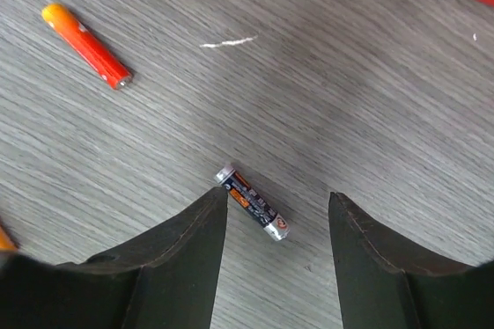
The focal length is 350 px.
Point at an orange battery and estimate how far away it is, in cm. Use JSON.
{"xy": [55, 15], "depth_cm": 14.5}
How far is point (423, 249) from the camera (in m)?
0.085
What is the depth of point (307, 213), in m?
0.167
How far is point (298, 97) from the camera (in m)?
0.160
